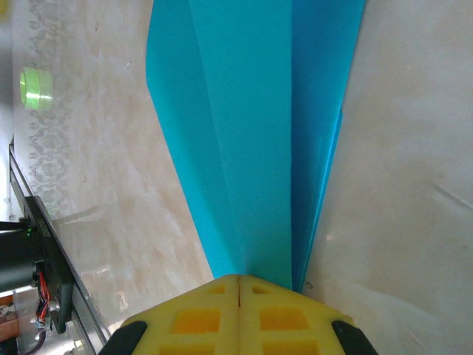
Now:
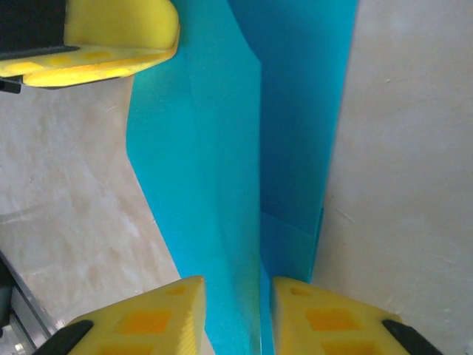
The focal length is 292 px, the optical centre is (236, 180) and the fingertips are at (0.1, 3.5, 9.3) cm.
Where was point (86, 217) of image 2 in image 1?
[131, 215]
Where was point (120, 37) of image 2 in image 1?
out of view
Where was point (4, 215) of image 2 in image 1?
[66, 216]
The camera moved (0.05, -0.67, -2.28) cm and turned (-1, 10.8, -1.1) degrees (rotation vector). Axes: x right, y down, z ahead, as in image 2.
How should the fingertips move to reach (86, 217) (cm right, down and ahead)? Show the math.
Match in image 1: (131, 215)
Lens distortion: small
Corrected for the turn = (131, 215) rotated by (1, -10.8, 1.1) degrees = (63, 210)
Parallax in x = 63 - 86 = -23 px
Pixels from centre = 63 - 236 = -173 px
Depth = (focal length × move right - pixels from centre × move ahead) / parallax = (292 × 0.05 - (-173) × (-2.28)) / (-23) = (14.6 - 394.44) / (-23) = -379.84 / (-23) = 16.5 cm
Right of the camera = (x - centre x) × depth / focal length = (86 - 236) × 16.5 / 292 = -8.5 cm
Down from the camera = (y - centre y) × depth / focal length = (217 - 180) × 16.5 / 292 = 2.1 cm
Offset = (right, down, depth) - fingertips = (-8.5, 2.1, 16.5) - (0.1, 3.5, 9.3) = (-8.6, -1.4, 7.2) cm
Between the fingers? no
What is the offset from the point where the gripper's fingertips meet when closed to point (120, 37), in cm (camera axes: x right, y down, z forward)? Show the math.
Match in image 1: out of view, so can't triangulate
Estimated depth ≈ 9.1 cm
Right of the camera = (x - centre x) × depth / focal length = (120 - 236) × 9.1 / 292 = -3.6 cm
Down from the camera = (y - centre y) × depth / focal length = (37 - 180) × 9.1 / 292 = -4.5 cm
Offset = (right, down, depth) - fingertips = (-3.6, -4.5, 9.1) - (0.1, 3.5, 9.3) = (-3.7, -8.0, -0.2) cm
Between the fingers? no
